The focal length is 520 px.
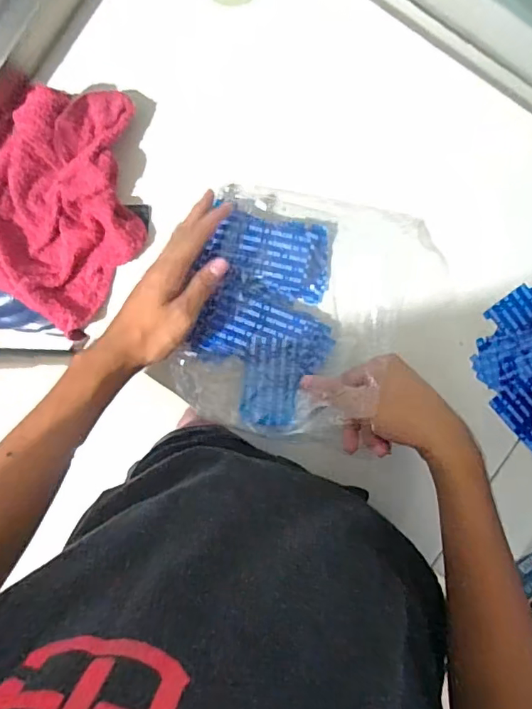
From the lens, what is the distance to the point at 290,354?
1.580 ft

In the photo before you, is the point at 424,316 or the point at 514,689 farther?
the point at 424,316

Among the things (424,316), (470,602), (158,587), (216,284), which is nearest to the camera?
(158,587)

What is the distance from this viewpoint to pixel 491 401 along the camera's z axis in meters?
0.496

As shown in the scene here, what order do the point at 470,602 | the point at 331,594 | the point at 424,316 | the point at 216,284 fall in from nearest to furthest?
the point at 331,594, the point at 470,602, the point at 216,284, the point at 424,316

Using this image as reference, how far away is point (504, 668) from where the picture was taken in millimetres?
336

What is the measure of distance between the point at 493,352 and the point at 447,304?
0.066 metres

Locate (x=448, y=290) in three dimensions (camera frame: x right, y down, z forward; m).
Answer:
(0.176, -0.061, 0.497)

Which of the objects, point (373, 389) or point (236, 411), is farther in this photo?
point (236, 411)

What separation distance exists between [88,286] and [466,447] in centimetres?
36.3

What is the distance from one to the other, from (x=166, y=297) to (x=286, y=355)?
12.4cm

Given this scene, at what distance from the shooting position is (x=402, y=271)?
0.494 metres

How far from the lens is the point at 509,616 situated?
1.148ft

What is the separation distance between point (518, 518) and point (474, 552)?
0.528 feet

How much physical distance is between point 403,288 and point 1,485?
1.236ft

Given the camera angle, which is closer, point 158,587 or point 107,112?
point 158,587

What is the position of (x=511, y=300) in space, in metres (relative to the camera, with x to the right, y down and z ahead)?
(0.236, -0.051, 0.496)

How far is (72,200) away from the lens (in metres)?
0.484

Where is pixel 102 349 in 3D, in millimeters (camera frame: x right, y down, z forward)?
(-133, -3, 422)

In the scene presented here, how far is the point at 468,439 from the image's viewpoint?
1.275 feet

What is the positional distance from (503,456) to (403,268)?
20.6 centimetres

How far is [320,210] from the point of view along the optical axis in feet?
1.627

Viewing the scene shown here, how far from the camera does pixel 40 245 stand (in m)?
0.495
